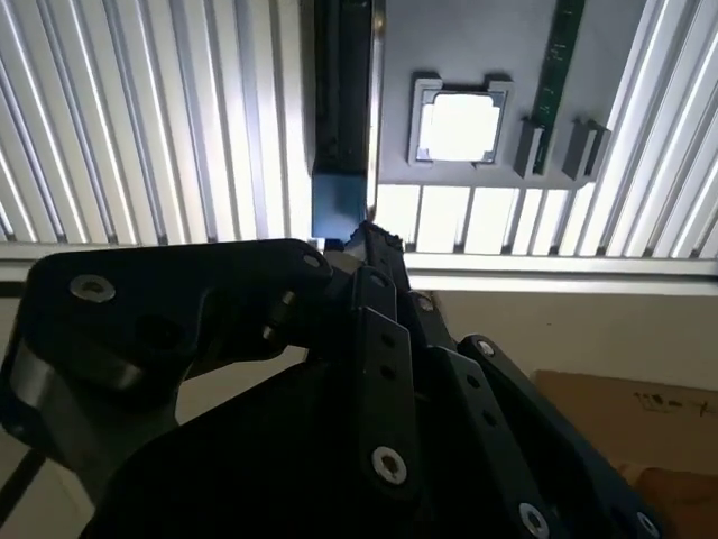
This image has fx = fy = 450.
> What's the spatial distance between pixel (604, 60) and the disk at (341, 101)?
0.216 m
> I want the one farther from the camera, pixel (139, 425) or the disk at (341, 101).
the disk at (341, 101)
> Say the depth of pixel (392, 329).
0.099 m
